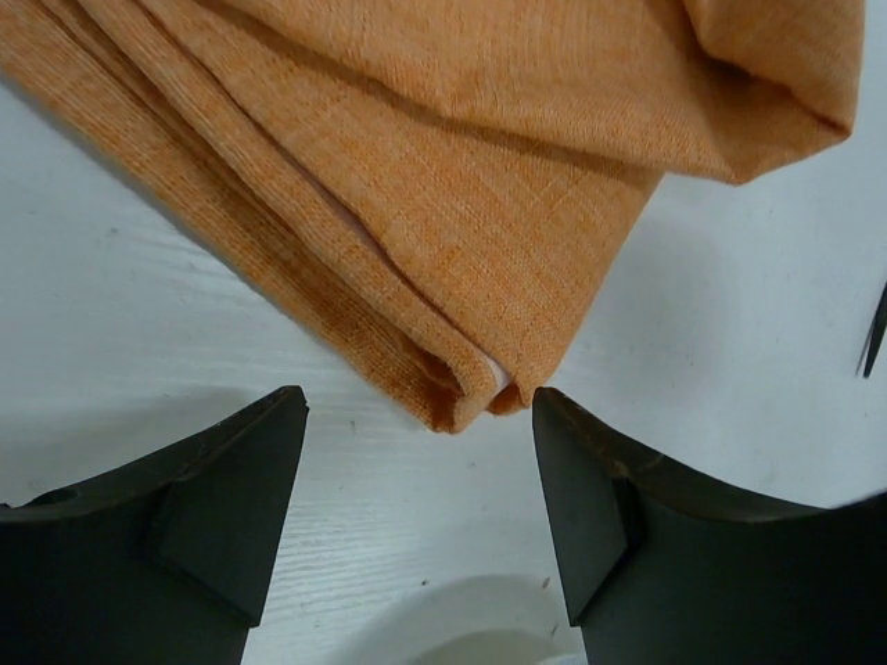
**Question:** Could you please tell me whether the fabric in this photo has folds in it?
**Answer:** Yes, it does.

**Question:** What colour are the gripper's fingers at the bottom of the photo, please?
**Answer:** The gripper's fingers are black.

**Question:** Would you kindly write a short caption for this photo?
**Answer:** Gripper near a folded orange cloth

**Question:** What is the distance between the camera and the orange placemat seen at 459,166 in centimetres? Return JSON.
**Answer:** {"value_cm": 19.2}

